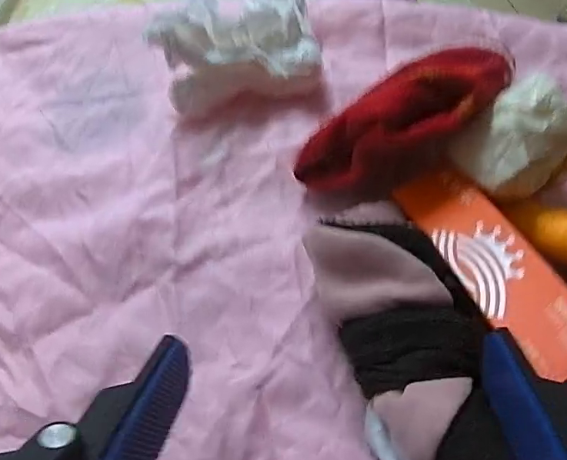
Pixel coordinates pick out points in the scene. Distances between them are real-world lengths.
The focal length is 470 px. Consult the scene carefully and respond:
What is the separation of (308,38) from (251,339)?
0.431 ft

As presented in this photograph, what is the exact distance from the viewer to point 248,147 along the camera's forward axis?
19.3cm

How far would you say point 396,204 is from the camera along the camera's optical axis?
156mm

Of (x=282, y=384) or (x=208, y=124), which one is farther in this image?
(x=208, y=124)

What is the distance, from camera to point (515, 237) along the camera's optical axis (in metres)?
0.128

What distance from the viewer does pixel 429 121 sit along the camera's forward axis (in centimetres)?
14.0

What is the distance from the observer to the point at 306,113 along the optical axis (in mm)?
203

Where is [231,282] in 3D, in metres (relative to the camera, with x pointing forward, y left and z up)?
(0.164, 0.018, -0.018)

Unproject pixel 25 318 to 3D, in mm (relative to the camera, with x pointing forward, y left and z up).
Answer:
(156, 97, -33)

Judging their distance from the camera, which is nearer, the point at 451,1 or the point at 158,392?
the point at 158,392

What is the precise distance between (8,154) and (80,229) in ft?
0.208

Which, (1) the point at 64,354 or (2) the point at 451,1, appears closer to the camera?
(1) the point at 64,354

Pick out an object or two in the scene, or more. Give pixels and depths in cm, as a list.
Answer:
- orange box [515, 281]: 11.9 cm
- cream wad [523, 135]: 13.5 cm
- crumpled white tissue [246, 50]: 19.0 cm
- pink cloth [61, 235]: 17.2 cm

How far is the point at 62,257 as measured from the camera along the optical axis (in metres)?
0.168

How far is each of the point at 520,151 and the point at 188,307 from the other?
12.2cm

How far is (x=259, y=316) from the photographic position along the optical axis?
158 millimetres

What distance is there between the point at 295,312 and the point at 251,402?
0.113 feet

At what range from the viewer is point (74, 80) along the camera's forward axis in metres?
0.216
